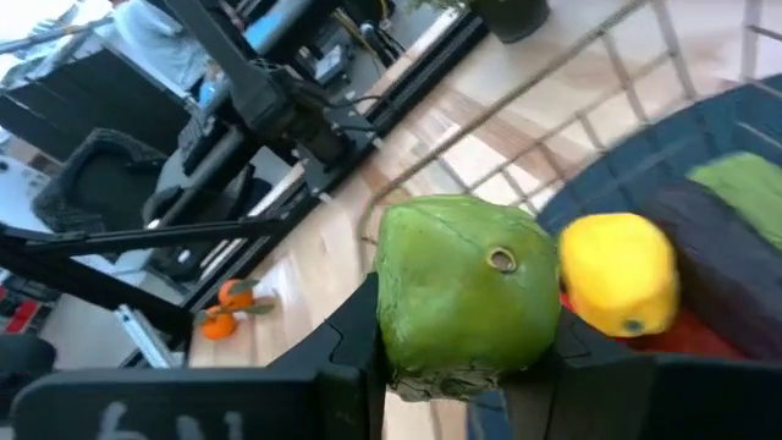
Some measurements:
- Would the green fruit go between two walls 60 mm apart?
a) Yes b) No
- a
